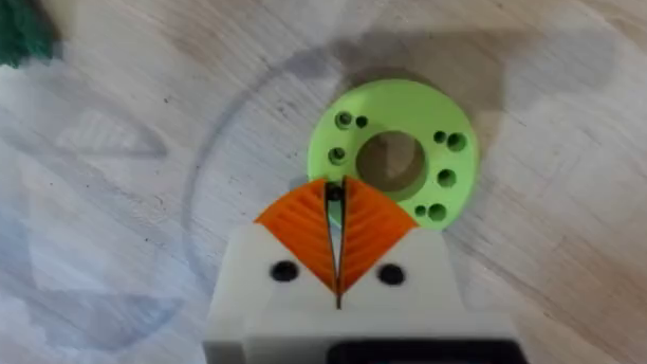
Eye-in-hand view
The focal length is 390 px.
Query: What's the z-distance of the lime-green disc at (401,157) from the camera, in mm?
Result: 216 millimetres
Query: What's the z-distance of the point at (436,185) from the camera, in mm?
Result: 214 millimetres
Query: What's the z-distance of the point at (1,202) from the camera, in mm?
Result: 250 millimetres
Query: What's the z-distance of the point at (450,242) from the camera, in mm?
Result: 231 millimetres
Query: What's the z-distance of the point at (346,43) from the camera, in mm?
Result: 207 millimetres
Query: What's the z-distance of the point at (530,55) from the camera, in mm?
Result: 201 millimetres
